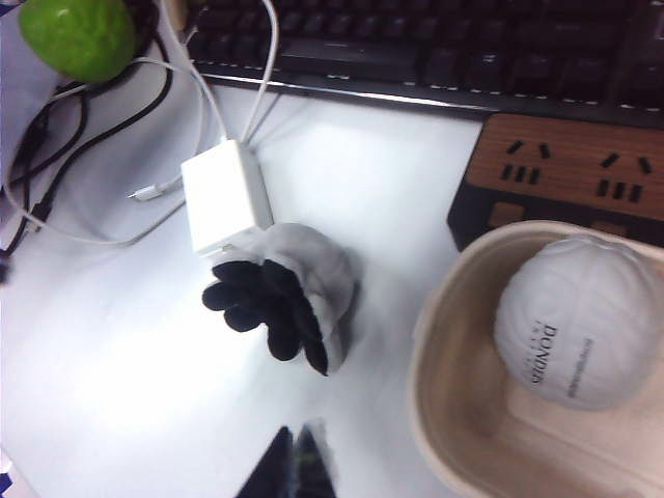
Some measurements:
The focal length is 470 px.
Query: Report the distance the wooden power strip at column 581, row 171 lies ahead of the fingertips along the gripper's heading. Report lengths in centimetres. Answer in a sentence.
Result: The forward offset of the wooden power strip at column 581, row 171 from the gripper's fingertips along the approach axis is 14.4cm.
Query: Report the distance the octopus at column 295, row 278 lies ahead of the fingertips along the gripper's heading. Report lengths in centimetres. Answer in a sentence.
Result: The forward offset of the octopus at column 295, row 278 from the gripper's fingertips along the approach axis is 11.2cm.
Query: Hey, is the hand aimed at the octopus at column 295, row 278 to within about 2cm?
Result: No.
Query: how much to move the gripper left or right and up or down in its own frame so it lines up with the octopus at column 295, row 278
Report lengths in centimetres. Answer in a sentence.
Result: Aligning the claw with the octopus at column 295, row 278 in the end effector's frame takes 1.3cm to the left and 4.2cm down.
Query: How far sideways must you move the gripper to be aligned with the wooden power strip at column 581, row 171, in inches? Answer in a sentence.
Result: The TCP must translate sideways to align with the wooden power strip at column 581, row 171, by 4.6in to the right.
